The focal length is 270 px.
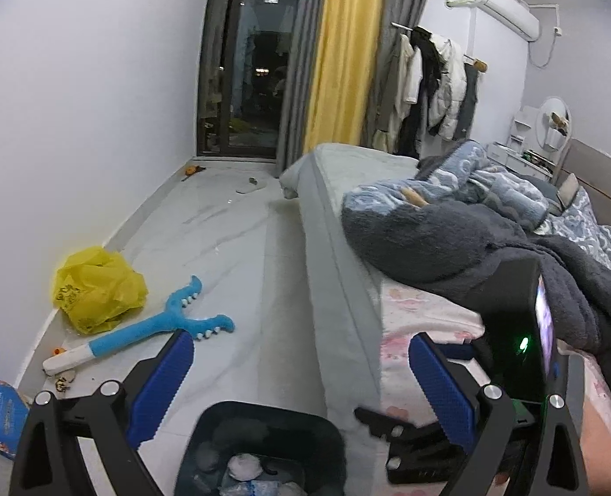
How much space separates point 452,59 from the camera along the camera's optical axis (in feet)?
4.770

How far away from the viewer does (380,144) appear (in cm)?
180.5

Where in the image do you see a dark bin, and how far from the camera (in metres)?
(328, 438), 0.349 metres

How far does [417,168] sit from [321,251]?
0.759 m

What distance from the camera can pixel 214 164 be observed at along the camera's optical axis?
211.7cm

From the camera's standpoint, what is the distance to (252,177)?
6.363 feet

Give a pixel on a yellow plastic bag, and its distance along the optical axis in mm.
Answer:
[97, 289], 650 mm

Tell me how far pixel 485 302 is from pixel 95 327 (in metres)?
0.955

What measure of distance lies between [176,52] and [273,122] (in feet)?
3.511

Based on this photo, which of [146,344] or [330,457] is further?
[146,344]

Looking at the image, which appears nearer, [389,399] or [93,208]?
[389,399]

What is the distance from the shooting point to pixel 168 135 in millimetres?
1491

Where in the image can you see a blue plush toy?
(143, 335)

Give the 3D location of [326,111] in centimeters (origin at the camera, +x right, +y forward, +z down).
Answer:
(15.5, 175.8, -97.3)

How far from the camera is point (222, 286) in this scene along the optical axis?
3.165 ft

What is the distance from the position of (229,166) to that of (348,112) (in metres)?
1.051

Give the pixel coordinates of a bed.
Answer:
(425, 313)

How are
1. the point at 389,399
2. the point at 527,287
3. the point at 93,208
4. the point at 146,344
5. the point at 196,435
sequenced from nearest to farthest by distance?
the point at 527,287 → the point at 389,399 → the point at 196,435 → the point at 146,344 → the point at 93,208

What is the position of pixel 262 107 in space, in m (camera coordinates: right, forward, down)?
(-0.361, 2.087, -1.212)

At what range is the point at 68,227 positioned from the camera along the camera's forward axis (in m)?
0.660

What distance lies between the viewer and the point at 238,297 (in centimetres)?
92.7
